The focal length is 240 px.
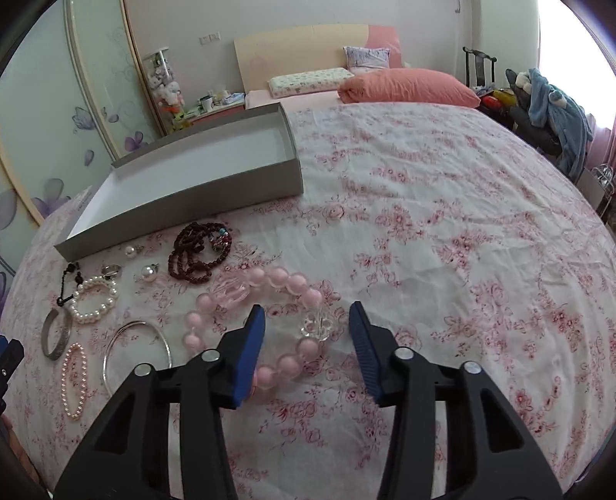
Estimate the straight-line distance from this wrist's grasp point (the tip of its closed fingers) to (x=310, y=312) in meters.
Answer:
0.002

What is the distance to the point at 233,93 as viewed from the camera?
66.81 inches

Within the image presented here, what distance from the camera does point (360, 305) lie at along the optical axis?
0.11 m

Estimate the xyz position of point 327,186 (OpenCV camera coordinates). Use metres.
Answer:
(0.017, -0.055, 0.202)

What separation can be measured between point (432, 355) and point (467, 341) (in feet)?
0.08

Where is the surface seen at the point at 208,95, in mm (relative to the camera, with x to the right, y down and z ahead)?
(-876, -1375, 1652)

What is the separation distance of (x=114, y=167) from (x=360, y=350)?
0.47 meters

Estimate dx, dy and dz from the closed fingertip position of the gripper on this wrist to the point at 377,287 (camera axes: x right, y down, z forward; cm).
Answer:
(4.0, -1.4, 0.6)

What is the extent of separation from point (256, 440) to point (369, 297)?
100 mm

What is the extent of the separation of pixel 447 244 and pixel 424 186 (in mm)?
70

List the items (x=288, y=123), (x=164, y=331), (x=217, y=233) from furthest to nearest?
(x=288, y=123) → (x=217, y=233) → (x=164, y=331)

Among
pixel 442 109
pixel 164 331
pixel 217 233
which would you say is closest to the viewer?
pixel 164 331

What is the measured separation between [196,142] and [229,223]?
222mm

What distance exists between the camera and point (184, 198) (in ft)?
0.57

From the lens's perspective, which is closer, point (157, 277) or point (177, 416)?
point (177, 416)

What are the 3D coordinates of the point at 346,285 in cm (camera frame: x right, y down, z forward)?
(2.3, 2.1, 13.9)

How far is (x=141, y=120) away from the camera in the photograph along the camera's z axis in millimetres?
1402

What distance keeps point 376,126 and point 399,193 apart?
0.16m

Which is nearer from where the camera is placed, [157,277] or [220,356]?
[220,356]

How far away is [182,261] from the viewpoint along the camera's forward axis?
16.7 cm

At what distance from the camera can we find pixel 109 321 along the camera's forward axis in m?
0.14

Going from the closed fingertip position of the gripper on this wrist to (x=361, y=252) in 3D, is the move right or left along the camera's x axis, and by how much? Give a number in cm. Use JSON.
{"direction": "right", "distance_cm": 3.4}

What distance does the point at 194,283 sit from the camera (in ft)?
0.50

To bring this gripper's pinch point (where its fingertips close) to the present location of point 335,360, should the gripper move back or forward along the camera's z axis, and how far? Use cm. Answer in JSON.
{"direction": "back", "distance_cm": 1.8}

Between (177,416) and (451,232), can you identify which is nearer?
(177,416)

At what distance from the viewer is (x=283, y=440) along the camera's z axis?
0.09 meters

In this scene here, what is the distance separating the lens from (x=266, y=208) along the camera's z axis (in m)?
0.19
